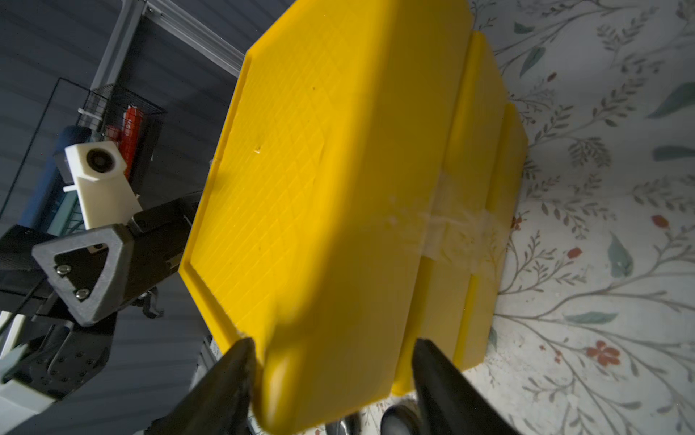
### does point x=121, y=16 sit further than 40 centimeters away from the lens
Yes.

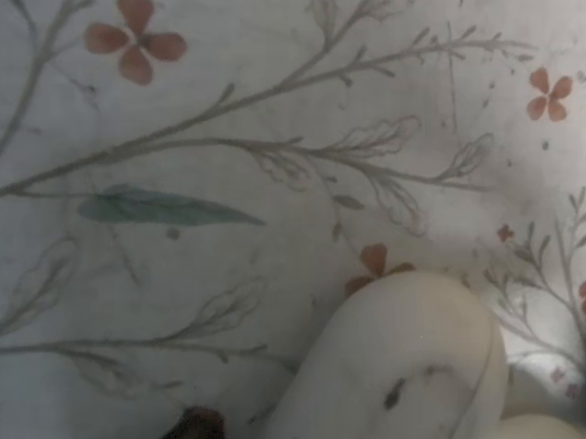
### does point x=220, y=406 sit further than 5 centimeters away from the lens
Yes.

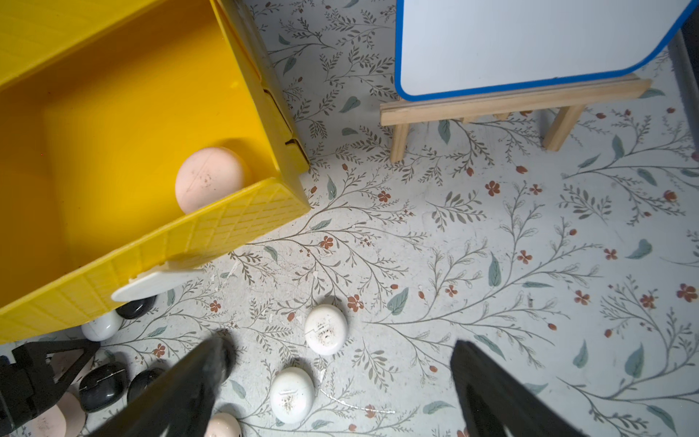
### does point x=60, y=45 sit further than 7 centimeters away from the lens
Yes.

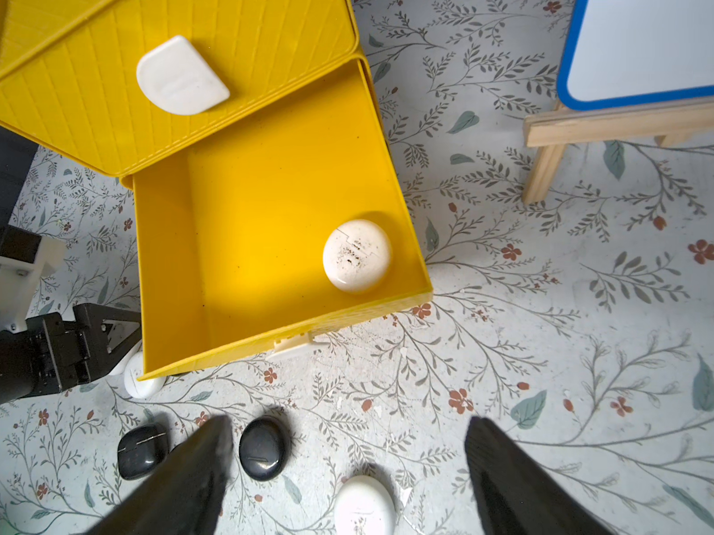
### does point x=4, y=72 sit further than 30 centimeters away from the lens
No.

